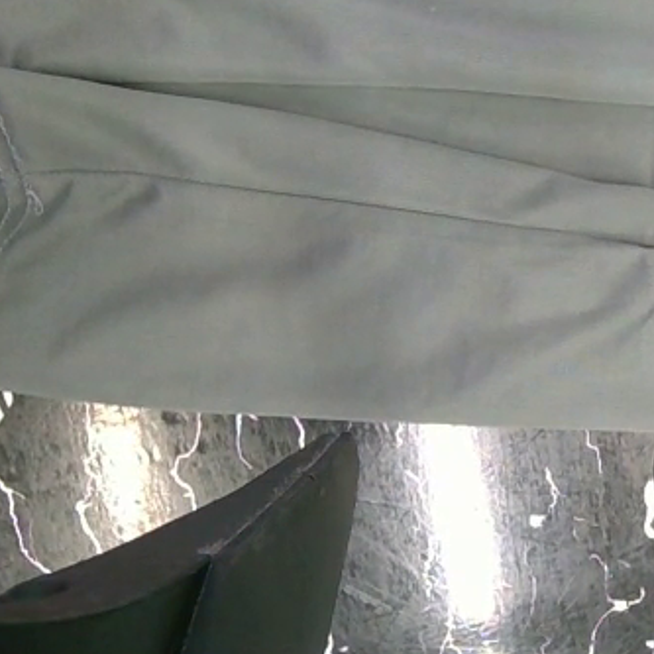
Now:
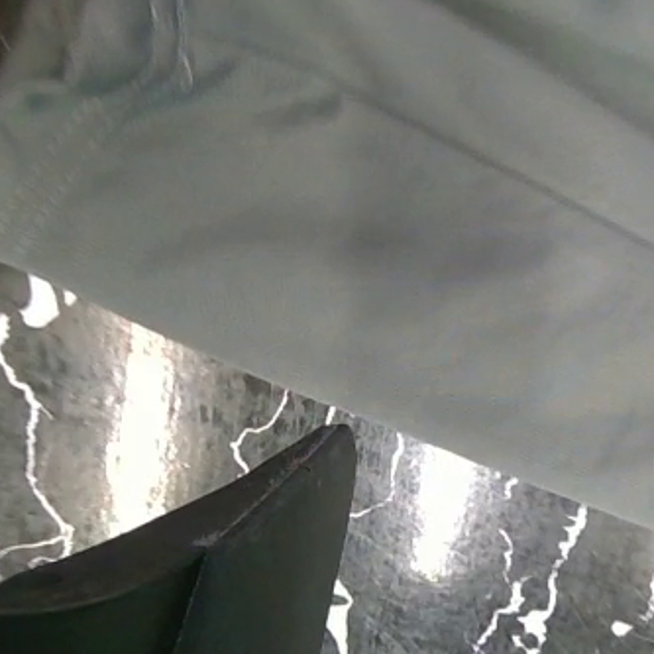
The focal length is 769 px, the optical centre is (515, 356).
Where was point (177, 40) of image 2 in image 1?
[21, 183]
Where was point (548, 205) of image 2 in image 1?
[338, 210]
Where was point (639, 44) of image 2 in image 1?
[358, 75]
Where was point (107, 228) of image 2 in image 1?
[16, 333]
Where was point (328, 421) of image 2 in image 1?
[236, 427]
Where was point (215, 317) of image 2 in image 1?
[120, 374]
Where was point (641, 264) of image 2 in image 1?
[425, 229]
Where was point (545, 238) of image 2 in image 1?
[345, 235]
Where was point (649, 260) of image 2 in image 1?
[430, 224]
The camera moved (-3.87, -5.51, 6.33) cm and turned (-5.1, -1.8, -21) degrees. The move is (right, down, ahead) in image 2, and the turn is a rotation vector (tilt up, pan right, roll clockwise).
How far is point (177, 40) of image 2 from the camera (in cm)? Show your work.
In image 1: (21, 183)
Lens distortion: too large to triangulate
Depth ≈ 17.6 cm
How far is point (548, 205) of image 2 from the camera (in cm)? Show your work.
In image 1: (338, 210)
Lens distortion: small
With the camera's turn undone = (338, 210) rotated by (5.1, 1.8, 21) degrees = (436, 89)
Parallax in y = 89 - 205 = -116 px
Pixels from centre = 89 - 356 = -267 px
Depth = (focal length · move down - pixels from centre · move ahead) / parallax = (769 · (-5.51) - (-267) · 6.33) / (-116) = (-4237.19 - (-1690.11)) / (-116) = -2547.08 / (-116) = 22.0 cm
